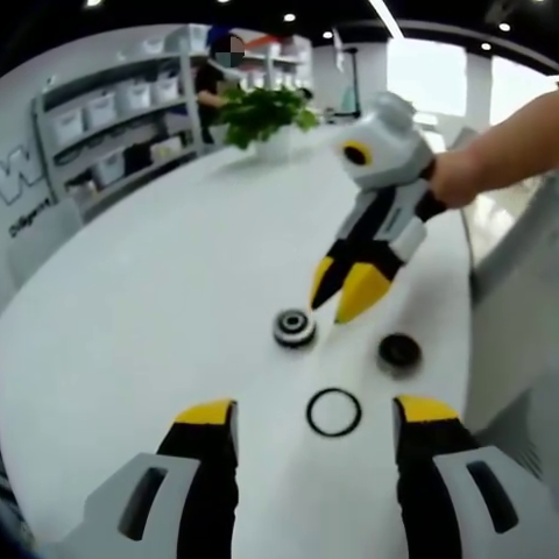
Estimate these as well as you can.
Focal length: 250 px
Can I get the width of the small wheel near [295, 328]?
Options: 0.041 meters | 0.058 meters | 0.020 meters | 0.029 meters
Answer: 0.041 meters
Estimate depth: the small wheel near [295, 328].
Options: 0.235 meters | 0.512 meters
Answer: 0.235 meters
